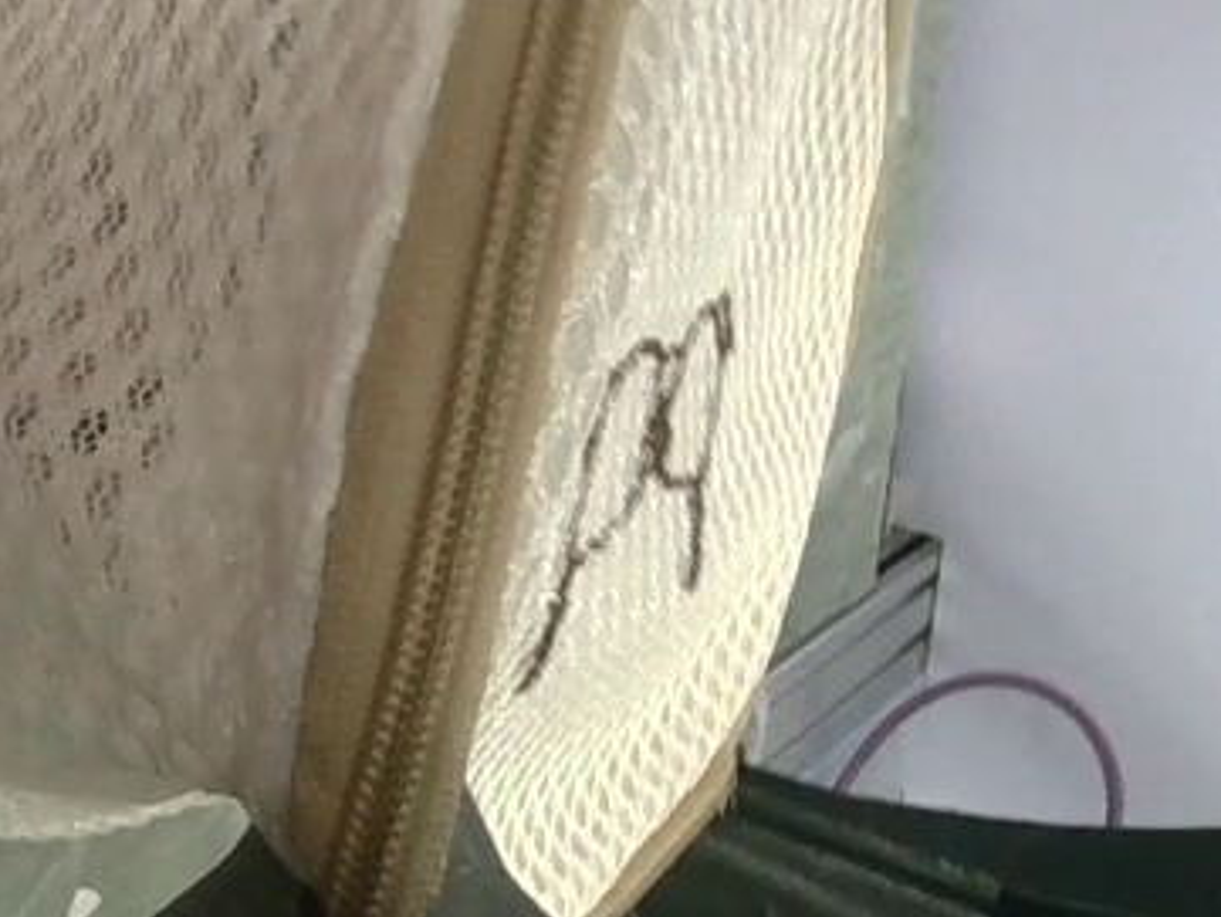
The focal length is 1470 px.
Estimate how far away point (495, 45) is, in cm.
9.0
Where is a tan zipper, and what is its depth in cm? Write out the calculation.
Location: (427, 509)
Edge pixels: (376, 333), (541, 372)
Apparent size = √((541 − 376)² + (372 − 333)²) = 170 px
True size ≈ 1.1 cm
Distance = focal length × true size ÷ apparent size = 1470 × 1.1 ÷ 170 = 9.5 cm
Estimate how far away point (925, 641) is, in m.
0.723
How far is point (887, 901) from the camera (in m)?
0.220
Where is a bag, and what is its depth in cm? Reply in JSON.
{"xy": [28, 255], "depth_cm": 10.8}
